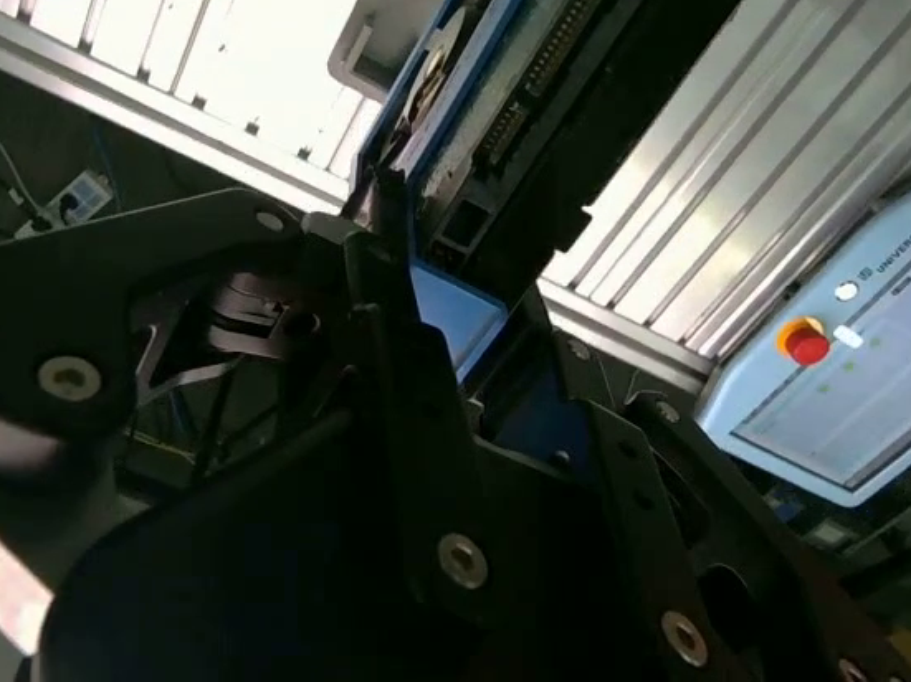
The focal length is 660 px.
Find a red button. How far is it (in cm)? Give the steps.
Location: (806, 344)
Edges: (792, 331), (821, 360)
Span in pixels = sqrt((821 - 792)^2 + (360 - 331)^2) = 41 px
True span ≈ 3.1 cm
Distance from the camera = focal length * true span / span in pixels = 660 * 3.1 / 41 = 49.9 cm
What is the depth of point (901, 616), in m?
2.115
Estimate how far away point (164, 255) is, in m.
0.089
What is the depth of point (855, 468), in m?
0.605
